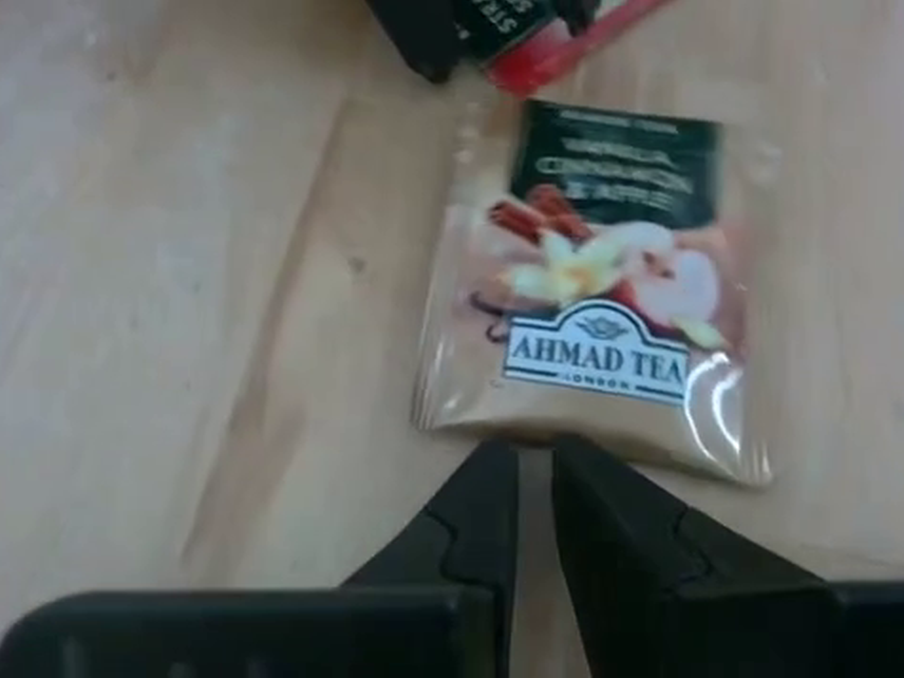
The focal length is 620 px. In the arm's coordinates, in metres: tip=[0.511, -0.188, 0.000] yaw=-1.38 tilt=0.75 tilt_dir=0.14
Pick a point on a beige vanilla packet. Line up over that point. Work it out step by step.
Beige vanilla packet: pixel (585, 316)
Where the gripper would land: (525, 453)
Offset right in the image ≈ 0.012 m
Offset up in the image ≈ 0.026 m
Image right, in the arm's axes = (cos(yaw), sin(yaw)) = (cos(-1.38), sin(-1.38)) = (0.190, -0.982)
Image up, in the arm's axes = (-sin(yaw), cos(yaw)) = (0.982, 0.190)
Move = offset right × image right + offset up × image up = 0.012 × (0.190, -0.982) + 0.026 × (0.982, 0.190) = (0.028, -0.007) m
Goal = tip + move = (0.511, -0.188) + (0.028, -0.007) = (0.539, -0.195) m
Distance to move = √(0.028² + (-0.007)²) = 0.029 m
Lined up before moving (within 0.02 m)? 0.029 ≥ 0.02, so no
